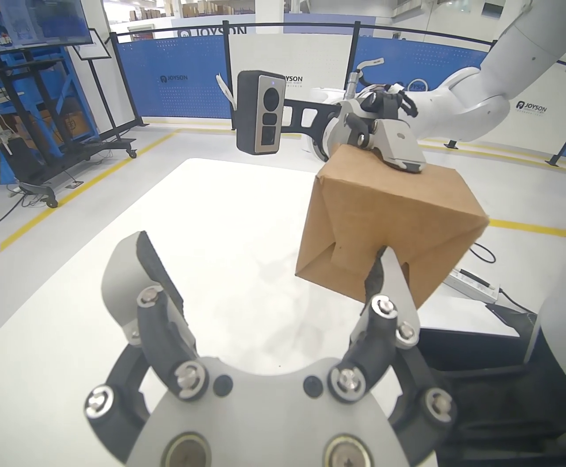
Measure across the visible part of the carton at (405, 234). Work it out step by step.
Real size: about 8.1 cm
Endpoints: (308, 212), (468, 248)
Apparent size = sqrt((468 - 308)^2 + (248 - 212)^2) = 164 px
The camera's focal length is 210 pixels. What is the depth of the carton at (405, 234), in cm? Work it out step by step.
Distance = focal length * real size / apparent size = 210 * 8.1 / 164 = 10.4 cm
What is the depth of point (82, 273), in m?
0.358
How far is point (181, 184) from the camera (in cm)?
60.1
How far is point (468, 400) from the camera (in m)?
0.486
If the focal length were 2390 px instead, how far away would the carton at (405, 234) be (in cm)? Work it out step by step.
Distance = focal length * real size / apparent size = 2390 * 8.1 / 164 = 118.0 cm
